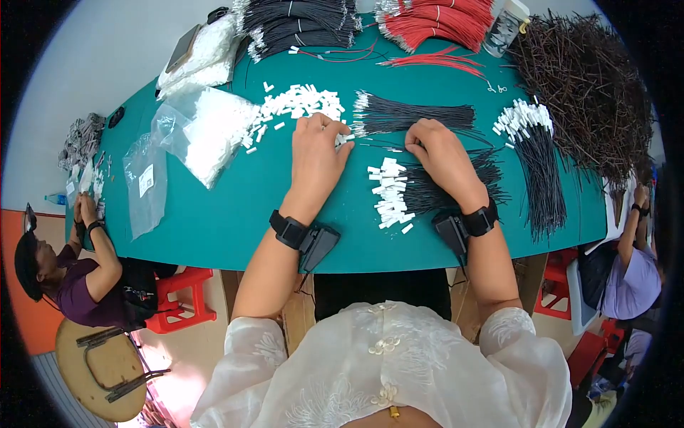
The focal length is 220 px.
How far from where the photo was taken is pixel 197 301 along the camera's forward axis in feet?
3.321

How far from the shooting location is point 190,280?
95.0 centimetres

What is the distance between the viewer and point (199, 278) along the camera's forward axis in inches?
40.33

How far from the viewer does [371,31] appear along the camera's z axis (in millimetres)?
354

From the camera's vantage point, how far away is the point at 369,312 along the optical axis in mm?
326

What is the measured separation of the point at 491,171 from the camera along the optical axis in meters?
0.313

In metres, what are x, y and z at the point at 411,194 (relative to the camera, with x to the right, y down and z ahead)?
(0.115, -0.036, 0.322)

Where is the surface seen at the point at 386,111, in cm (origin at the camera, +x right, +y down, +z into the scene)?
(8.4, -18.2, 33.8)

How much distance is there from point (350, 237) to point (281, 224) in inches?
4.44

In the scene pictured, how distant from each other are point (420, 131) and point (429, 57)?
0.773ft

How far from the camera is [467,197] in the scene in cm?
25.0

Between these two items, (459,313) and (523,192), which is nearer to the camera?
(523,192)

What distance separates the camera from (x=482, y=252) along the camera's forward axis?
0.853ft

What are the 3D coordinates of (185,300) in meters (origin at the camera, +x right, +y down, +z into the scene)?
(-1.070, 0.585, 1.199)

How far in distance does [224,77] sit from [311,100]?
22.7 cm

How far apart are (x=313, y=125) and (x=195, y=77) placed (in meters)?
0.359

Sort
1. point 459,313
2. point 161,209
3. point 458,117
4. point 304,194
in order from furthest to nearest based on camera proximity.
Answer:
point 459,313, point 161,209, point 458,117, point 304,194

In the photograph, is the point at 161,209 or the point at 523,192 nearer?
the point at 523,192

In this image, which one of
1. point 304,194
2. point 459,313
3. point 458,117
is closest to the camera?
point 304,194

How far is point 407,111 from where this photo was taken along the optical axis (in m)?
0.333

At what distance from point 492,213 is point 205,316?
1.408m

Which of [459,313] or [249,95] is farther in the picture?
[459,313]

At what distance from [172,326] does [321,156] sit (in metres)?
1.164
